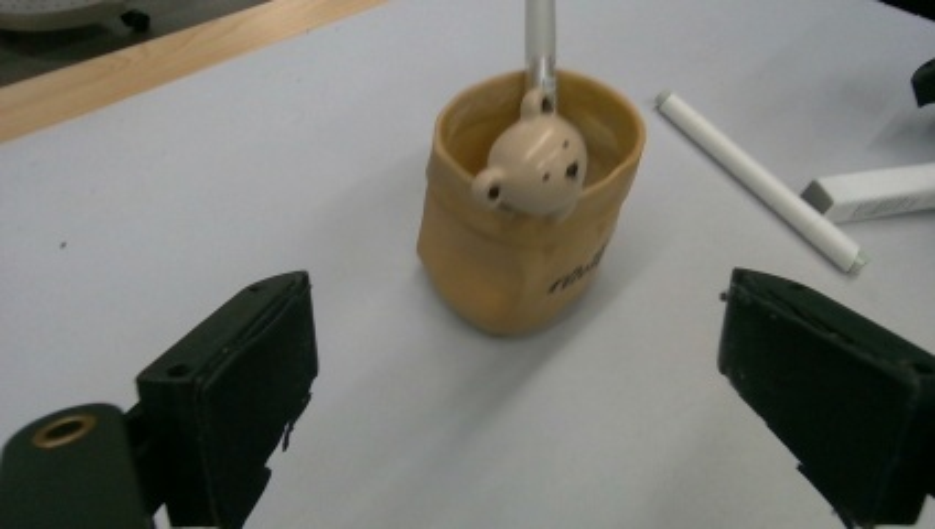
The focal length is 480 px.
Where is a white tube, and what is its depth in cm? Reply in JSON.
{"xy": [812, 225], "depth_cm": 23.6}
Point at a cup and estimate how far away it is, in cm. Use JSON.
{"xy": [510, 261], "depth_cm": 16.4}
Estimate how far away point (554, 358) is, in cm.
20.1
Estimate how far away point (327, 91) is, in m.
0.300
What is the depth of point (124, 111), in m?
0.282
